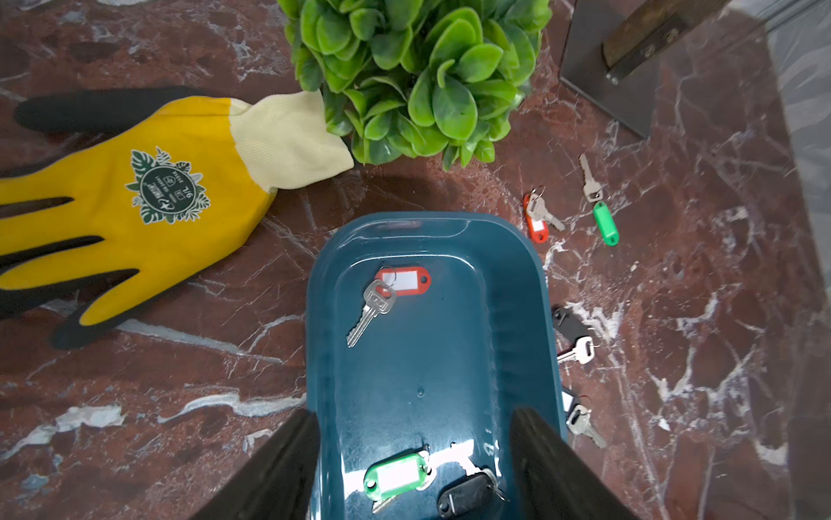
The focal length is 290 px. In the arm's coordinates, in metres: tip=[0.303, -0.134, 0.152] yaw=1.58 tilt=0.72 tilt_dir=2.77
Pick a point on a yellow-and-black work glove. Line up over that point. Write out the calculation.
Yellow-and-black work glove: at (135, 202)
Going straight down, the gripper lands at: (358, 363)
Gap right in the image ≈ -0.141 m
Gap up in the image ≈ 0.097 m
Image right, in the arm's axes = (cos(yaw), sin(yaw)) = (cos(1.58), sin(1.58)) = (-0.009, 1.000)
Image up, in the arm's axes = (-sin(yaw), cos(yaw)) = (-1.000, -0.009)
Move = gap right * image right + gap up * image up = -0.141 * (-0.009, 1.000) + 0.097 * (-1.000, -0.009) = (-0.096, -0.142) m
Goal = tip + move = (0.303, -0.134) + (-0.096, -0.142) = (0.207, -0.276) m
Distance to move = sqrt((-0.096)^2 + (-0.142)^2) = 0.171 m
Lined up to begin with (within 0.02 m)? 0.171 >= 0.02, so no
